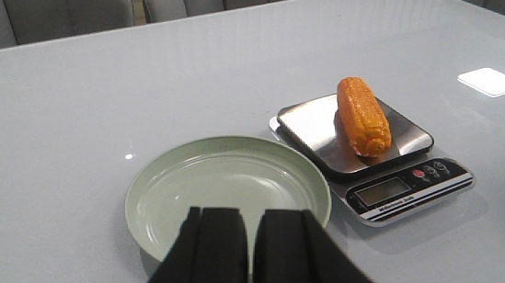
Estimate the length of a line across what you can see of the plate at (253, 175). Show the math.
Physical size: about 19.5 cm
Edge pixels: (125, 201), (328, 191)
Size in the image = sqrt((328 - 125)^2 + (201 - 191)^2) = 203 px
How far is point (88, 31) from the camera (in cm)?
104.6
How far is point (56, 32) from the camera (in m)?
1.048
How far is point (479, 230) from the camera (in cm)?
44.0
